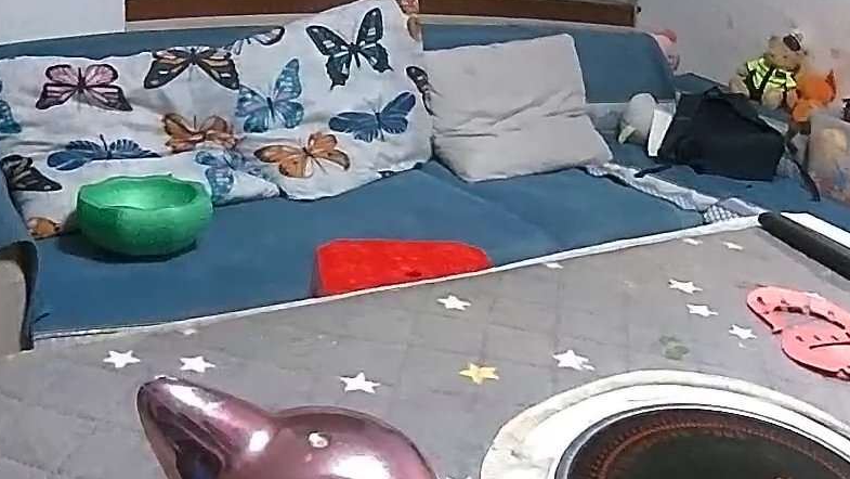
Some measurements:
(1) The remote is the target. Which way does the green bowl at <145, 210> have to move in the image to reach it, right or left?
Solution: Right.
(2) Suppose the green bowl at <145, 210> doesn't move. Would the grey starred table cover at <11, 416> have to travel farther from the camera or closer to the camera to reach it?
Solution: Farther.
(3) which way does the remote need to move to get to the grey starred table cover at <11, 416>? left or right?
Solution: Left.
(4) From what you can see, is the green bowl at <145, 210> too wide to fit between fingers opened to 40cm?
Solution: No.
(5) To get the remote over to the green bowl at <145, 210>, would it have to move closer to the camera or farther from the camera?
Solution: Farther.
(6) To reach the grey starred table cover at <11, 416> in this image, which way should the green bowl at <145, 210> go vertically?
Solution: Down.
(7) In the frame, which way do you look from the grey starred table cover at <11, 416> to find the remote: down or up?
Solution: Up.
